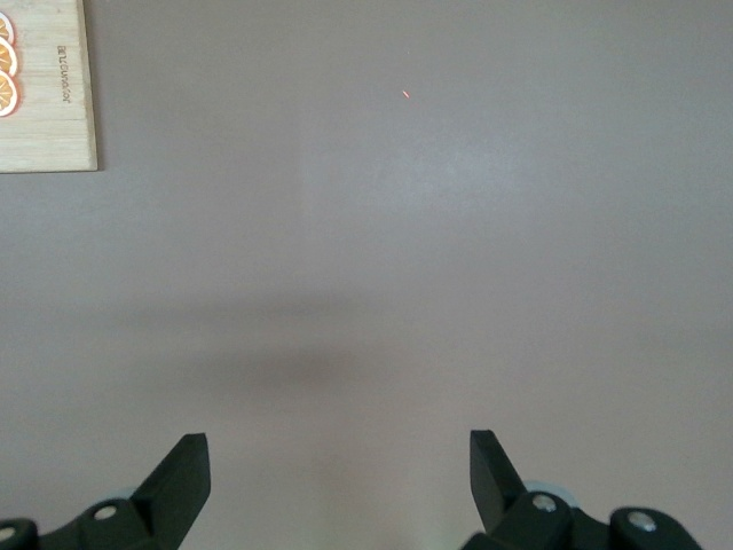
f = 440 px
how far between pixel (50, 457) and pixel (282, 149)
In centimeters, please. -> 56 cm
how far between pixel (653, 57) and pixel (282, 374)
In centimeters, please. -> 65 cm
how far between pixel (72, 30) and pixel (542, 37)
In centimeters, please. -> 60 cm
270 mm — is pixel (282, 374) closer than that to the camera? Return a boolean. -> False
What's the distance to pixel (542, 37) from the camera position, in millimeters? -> 568 mm
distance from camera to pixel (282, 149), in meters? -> 0.59 m
